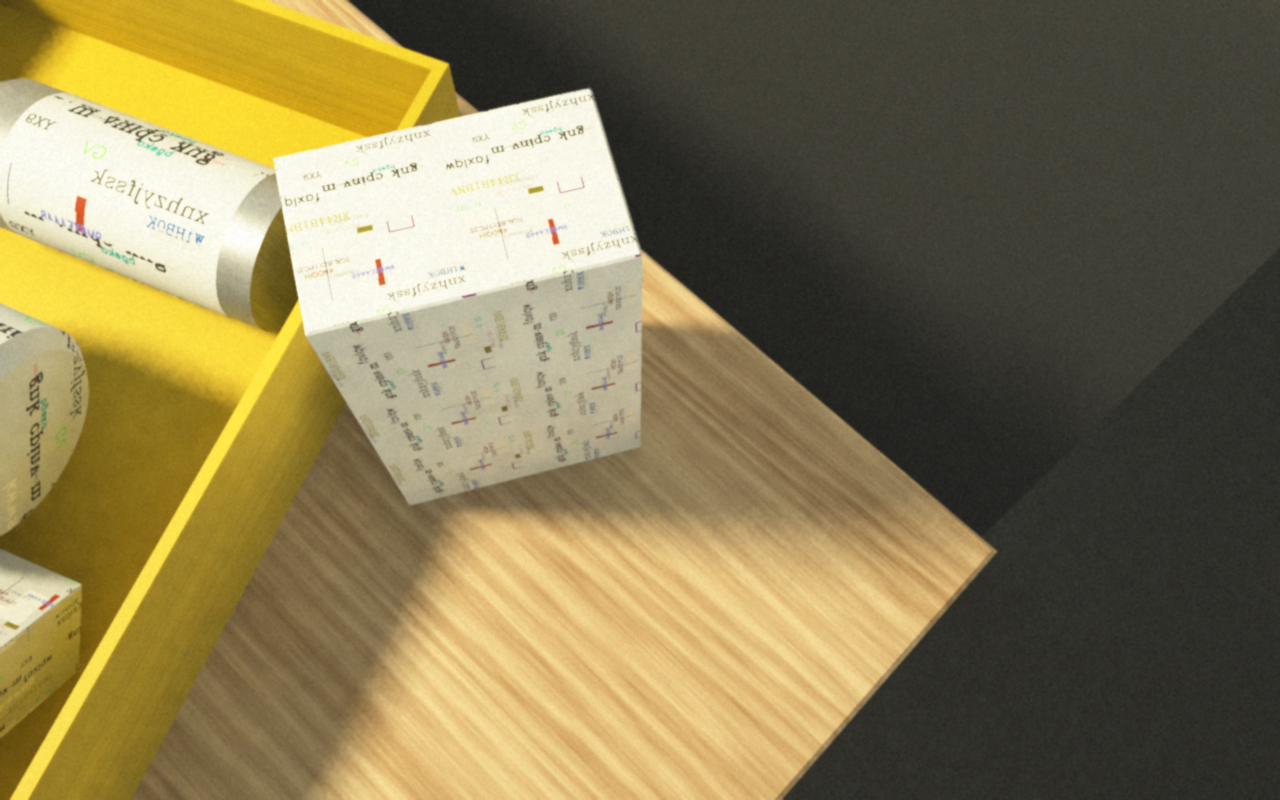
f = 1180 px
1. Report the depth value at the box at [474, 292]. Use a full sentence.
From the viewpoint of this photo, the box at [474, 292] is 0.333 m away.
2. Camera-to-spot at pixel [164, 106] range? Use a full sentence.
In this image, the depth of the spot at pixel [164, 106] is roughly 0.548 m.
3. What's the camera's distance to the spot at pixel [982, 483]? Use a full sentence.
Looking through the camera, the spot at pixel [982, 483] is about 1.042 m away.
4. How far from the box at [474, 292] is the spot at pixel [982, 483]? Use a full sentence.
The distance of the spot at pixel [982, 483] from the box at [474, 292] is about 0.797 m.
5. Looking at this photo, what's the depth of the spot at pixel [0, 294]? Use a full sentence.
The spot at pixel [0, 294] sits 0.512 m from the camera.
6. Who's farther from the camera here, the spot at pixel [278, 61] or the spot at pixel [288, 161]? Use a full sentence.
Seen from the camera, of the spot at pixel [278, 61] and the spot at pixel [288, 161] the further one is the spot at pixel [278, 61].
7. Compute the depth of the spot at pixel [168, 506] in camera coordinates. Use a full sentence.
The spot at pixel [168, 506] lies at roughly 0.477 m from the camera.
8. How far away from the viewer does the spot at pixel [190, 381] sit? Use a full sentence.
The camera sees the spot at pixel [190, 381] at a depth of 0.497 m.
